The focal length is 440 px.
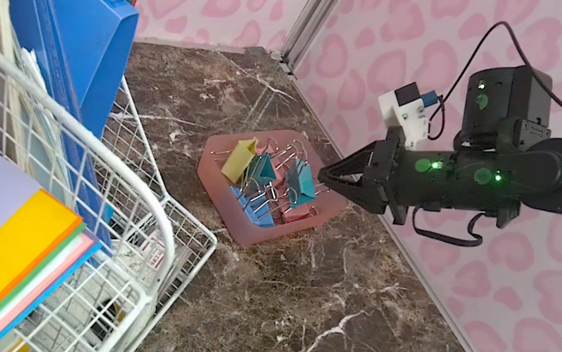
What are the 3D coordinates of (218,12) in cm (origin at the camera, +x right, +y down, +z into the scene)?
(-10.3, -23.0, 73.8)

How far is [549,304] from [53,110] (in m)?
0.709

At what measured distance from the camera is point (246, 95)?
727mm

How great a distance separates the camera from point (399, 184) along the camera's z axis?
49.0cm

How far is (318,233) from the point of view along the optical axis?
0.606 m

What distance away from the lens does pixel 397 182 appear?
49.0 centimetres

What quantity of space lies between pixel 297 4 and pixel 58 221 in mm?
730

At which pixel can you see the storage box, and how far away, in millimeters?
(245, 231), 510 millimeters

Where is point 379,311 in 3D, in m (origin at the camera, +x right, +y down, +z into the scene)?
(0.126, 0.166, 0.574)

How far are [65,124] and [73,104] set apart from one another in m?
0.099

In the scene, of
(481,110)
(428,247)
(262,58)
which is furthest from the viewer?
(262,58)

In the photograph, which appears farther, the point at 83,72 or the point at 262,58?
the point at 262,58

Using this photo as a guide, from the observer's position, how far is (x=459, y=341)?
0.646 meters

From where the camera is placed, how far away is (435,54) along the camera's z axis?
29.81 inches

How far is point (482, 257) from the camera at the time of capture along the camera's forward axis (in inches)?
28.19

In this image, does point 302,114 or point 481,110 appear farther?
point 302,114

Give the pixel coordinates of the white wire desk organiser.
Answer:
[127, 308]

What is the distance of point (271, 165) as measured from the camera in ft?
1.797

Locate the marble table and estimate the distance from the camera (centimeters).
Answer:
[328,349], 48.5 centimeters

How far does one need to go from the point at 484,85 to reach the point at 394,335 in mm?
287
